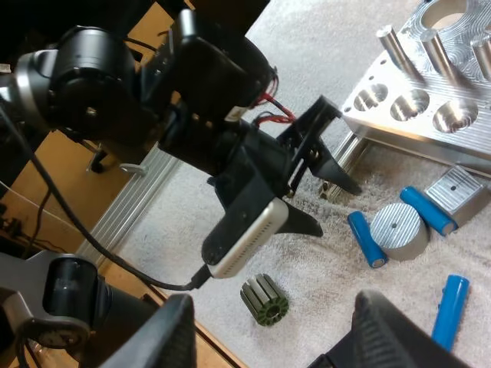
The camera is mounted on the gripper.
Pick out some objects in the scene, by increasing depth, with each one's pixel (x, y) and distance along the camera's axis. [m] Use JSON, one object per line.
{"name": "blue cylinder", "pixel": [451, 307], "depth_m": 0.398}
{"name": "metal block with holes", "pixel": [456, 193], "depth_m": 0.433}
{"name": "blue cylinder", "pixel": [430, 213], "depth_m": 0.448}
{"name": "round metal cylinder", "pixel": [398, 229], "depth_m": 0.449}
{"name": "round metal cylinder", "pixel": [430, 41], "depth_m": 0.456}
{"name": "blue cylinder", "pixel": [375, 257], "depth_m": 0.461}
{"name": "metal block with holes", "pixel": [428, 94], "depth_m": 0.475}
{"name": "round metal cylinder", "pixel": [267, 303], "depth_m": 0.488}
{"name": "round metal cylinder", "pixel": [387, 36], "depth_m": 0.495}

